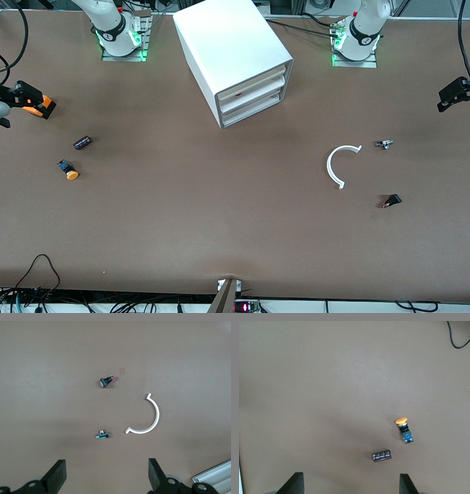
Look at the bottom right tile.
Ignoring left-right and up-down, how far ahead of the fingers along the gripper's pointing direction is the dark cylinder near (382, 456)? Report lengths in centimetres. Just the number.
36.7
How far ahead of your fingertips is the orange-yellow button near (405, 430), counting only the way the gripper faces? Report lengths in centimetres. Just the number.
35.5
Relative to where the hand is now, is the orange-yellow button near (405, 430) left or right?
right
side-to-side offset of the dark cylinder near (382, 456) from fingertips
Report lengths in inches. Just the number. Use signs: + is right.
+2.9
